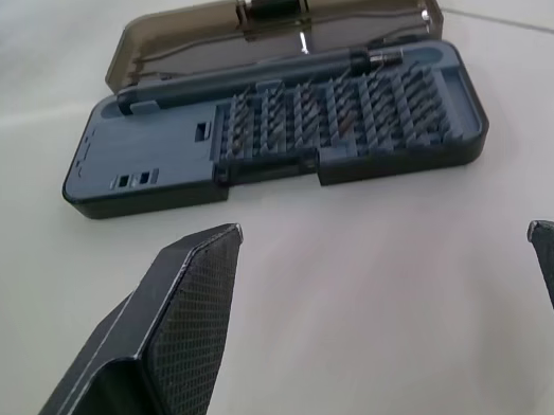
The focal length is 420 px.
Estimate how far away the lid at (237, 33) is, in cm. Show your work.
Actual size ≈ 21.4 cm
Edges: (114, 54), (435, 0)
Apparent size = √((435 - 114)² + (54 - 0)²) = 326 px
Distance from the camera = focal length · actual size / apparent size = 420 · 21.4 / 326 = 27.6 cm
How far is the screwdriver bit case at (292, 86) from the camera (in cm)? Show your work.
Actual size ≈ 20.7 cm
Edges: (89, 118), (462, 61)
Apparent size = √((462 - 89)² + (118 - 61)²) = 377 px
Distance from the camera = focal length · actual size / apparent size = 420 · 20.7 / 377 = 23.1 cm
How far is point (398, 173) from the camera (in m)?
0.20
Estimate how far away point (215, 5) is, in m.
0.28
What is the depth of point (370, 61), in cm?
21.9
